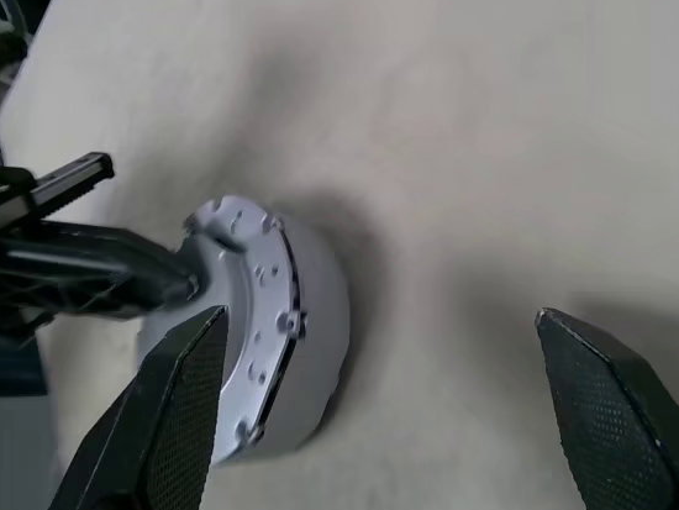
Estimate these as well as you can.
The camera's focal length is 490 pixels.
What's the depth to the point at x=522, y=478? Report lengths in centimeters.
Approx. 12.1 centimeters.
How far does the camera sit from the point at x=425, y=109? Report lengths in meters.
Approx. 0.173 meters.
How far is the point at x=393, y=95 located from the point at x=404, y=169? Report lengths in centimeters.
Approx. 3.5 centimeters.
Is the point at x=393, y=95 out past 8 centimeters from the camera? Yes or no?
Yes.
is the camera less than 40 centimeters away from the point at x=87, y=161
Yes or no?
Yes.
